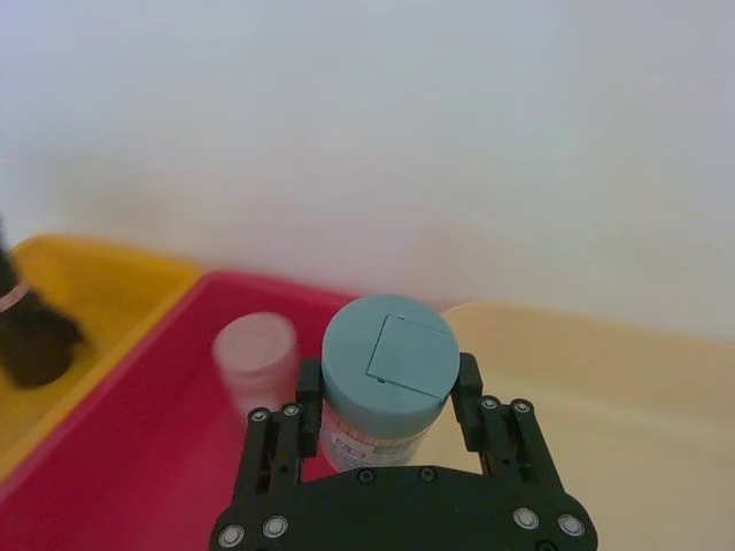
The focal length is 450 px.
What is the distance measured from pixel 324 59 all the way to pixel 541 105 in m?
0.12

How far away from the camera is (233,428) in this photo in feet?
1.09

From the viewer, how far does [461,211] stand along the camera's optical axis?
0.966 feet

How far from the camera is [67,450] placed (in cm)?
25.5

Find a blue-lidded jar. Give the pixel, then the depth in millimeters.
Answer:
(389, 365), 153 millimeters

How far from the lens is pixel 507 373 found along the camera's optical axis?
1.173ft

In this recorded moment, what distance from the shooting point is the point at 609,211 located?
0.26 m

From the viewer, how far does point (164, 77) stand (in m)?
0.30

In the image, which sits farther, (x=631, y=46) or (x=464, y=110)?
(x=464, y=110)

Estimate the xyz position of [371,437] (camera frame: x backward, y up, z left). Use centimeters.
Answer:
(-15.7, -5.7, -0.1)

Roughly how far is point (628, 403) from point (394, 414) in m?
0.27

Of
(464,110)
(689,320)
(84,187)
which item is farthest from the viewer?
(84,187)

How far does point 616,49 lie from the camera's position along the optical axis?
210 mm

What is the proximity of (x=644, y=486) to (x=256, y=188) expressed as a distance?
342mm

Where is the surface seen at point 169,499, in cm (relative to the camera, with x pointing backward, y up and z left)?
(-29.3, -14.7, 13.1)

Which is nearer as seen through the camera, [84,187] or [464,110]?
[464,110]

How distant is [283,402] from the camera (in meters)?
0.30

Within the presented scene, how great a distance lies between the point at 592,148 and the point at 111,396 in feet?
1.04
